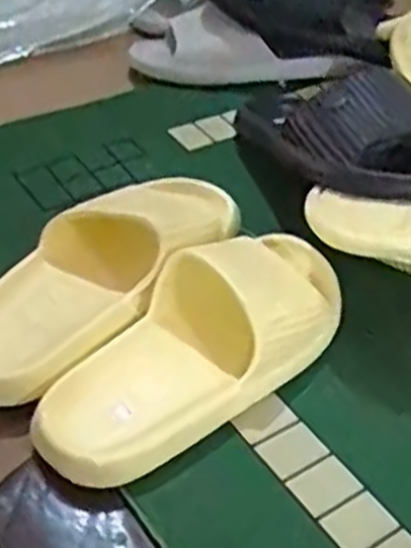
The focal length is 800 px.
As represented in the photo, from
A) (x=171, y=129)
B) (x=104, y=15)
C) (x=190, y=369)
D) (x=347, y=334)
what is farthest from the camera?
(x=104, y=15)

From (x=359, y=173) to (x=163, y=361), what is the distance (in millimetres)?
204

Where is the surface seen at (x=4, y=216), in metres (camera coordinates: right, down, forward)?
(-0.222, -0.062, 0.891)

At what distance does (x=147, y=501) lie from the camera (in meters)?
0.45

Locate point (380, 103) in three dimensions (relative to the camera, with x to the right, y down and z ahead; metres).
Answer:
(0.128, -0.124, 0.592)

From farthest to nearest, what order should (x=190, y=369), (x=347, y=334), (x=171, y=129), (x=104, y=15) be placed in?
(x=104, y=15)
(x=171, y=129)
(x=347, y=334)
(x=190, y=369)

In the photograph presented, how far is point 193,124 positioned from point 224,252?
260mm

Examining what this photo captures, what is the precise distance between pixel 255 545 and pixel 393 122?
1.062 feet

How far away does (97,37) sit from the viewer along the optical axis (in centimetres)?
93.5

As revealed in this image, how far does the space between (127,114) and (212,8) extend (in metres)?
0.16

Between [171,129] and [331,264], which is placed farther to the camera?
[171,129]

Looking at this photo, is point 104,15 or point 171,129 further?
point 104,15

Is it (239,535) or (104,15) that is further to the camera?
(104,15)

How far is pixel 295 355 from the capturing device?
0.52 metres

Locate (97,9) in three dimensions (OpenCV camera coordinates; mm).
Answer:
(-127, -311, 967)

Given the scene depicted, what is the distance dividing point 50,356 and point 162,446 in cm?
9.1

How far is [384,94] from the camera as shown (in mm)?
594

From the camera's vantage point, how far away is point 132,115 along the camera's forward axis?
0.79 meters

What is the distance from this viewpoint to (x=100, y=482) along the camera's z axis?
0.44m

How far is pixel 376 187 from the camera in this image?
57.8 cm

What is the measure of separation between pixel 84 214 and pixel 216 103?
0.938 feet

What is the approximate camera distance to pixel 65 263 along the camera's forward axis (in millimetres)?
579

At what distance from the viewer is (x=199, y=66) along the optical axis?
869 mm
